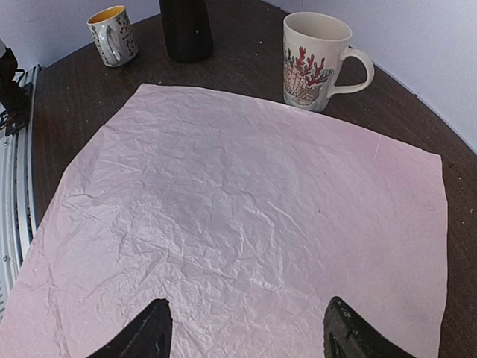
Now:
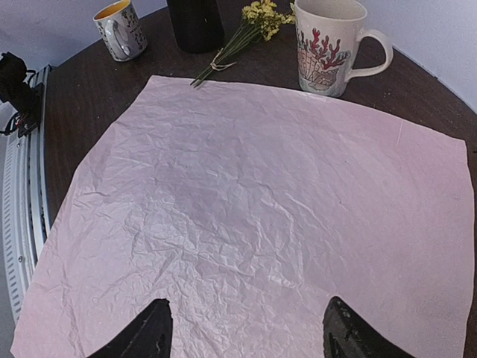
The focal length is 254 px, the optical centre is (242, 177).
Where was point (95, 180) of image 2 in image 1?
[84, 182]
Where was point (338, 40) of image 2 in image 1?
[323, 59]
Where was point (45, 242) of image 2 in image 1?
[31, 241]
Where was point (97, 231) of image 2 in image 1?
[84, 232]
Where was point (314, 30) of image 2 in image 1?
[301, 48]
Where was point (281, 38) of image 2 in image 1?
[268, 53]
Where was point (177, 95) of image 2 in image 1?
[166, 104]
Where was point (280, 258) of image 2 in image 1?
[261, 262]
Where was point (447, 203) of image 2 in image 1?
[421, 213]
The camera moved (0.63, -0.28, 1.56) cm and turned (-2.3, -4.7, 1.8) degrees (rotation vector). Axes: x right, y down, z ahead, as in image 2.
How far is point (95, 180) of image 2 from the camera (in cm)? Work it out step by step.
Match in image 1: (84, 182)
Lens distortion: too large to triangulate
Estimated depth ≈ 31.3 cm
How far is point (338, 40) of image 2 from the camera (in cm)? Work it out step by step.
Match in image 1: (323, 59)
Lens distortion: too large to triangulate
Estimated depth ≈ 25.5 cm
